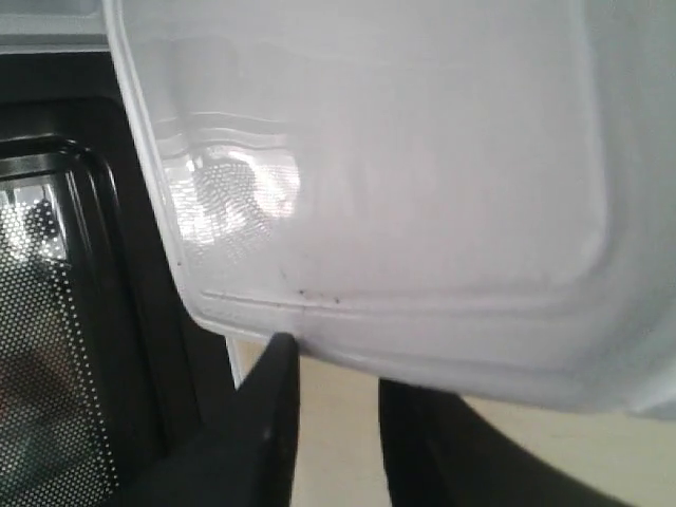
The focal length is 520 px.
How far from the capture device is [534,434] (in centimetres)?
16.2

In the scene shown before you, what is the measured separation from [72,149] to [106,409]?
0.130 m

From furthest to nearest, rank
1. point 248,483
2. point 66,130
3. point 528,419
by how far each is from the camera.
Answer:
point 66,130 > point 528,419 > point 248,483

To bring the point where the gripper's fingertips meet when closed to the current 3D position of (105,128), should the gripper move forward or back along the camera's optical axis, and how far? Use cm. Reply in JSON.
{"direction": "forward", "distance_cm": 12.8}

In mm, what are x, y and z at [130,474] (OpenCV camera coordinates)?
(-107, 126, 272)

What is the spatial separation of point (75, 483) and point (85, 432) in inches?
0.95

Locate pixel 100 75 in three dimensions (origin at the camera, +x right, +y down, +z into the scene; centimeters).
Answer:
(-11.0, -7.3, 24.5)

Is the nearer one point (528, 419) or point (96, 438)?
point (528, 419)

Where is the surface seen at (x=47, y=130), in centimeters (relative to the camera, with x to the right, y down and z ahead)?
(-12.9, -4.5, 23.4)

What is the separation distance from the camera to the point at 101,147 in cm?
24.8

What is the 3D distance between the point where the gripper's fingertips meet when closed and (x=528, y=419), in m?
0.076

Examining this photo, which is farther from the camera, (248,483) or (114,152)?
(114,152)

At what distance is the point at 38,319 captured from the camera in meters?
0.248

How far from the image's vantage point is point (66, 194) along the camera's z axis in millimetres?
251

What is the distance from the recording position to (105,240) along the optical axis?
0.257m

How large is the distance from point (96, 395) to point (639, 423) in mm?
237

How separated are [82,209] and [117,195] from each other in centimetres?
1.9

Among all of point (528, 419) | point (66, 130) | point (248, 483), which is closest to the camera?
point (248, 483)

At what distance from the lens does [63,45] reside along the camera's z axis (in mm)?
235

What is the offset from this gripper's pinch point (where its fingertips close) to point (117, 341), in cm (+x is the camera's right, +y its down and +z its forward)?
(-11.2, 2.2, 14.4)

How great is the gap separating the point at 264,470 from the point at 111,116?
0.222 meters

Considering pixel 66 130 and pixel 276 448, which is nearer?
pixel 276 448

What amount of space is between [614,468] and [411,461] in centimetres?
10.7

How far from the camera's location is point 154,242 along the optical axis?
0.263 metres

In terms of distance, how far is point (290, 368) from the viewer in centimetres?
9.8

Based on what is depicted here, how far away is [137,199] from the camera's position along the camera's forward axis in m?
0.258

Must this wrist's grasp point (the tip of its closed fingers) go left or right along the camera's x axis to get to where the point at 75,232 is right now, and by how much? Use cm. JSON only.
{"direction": "left", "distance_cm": 12.8}
